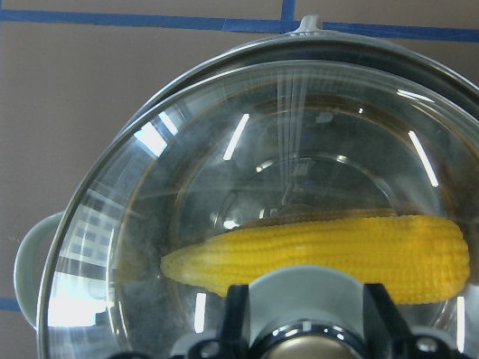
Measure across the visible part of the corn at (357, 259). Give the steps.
Physical size ≈ 17.8 cm
Endpoints: (162, 259), (468, 259)
Apparent size = 468 - 162 = 306 px
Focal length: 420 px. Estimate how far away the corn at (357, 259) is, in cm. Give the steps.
Depth = focal length × physical size / apparent size = 420 × 17.8 / 306 = 24.4 cm
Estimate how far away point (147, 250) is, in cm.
24.9
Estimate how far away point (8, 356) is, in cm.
34.1
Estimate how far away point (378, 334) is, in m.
0.129
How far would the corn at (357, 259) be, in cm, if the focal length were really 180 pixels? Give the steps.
Depth = focal length × physical size / apparent size = 180 × 17.8 / 306 = 10.5 cm
